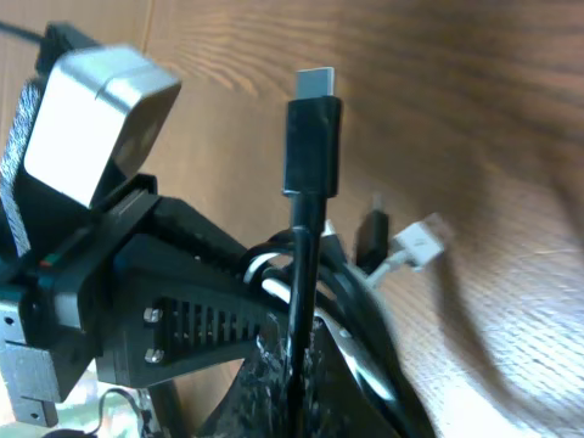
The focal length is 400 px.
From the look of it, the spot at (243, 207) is 0.386 meters from the camera.
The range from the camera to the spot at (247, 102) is 0.399 meters.
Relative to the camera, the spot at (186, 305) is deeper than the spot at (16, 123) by 0.032 meters.
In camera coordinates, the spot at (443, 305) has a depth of 0.203 meters.
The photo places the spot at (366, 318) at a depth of 0.111 meters.
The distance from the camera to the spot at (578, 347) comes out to 0.154 meters.
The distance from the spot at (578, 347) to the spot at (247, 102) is 0.336 meters.
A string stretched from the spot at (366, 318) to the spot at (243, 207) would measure 0.286 meters.
